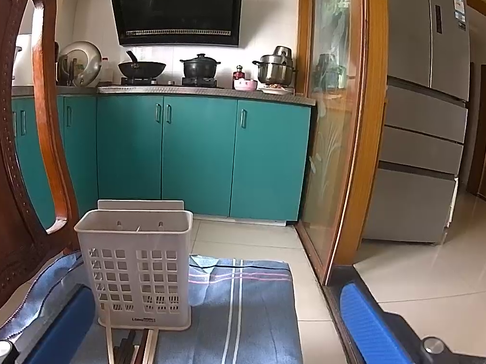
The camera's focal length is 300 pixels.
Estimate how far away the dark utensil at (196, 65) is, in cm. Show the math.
Actual span ≈ 20.6 cm
Edges: (183, 65), (216, 66)
Span in the image = sqrt((216 - 183)^2 + (66 - 65)^2) = 33 px
Depth = focal length * actual span / span in the image = 300 * 20.6 / 33 = 187.3 cm
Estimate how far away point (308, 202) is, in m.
1.56
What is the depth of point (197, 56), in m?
1.78
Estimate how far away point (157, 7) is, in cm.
170.2
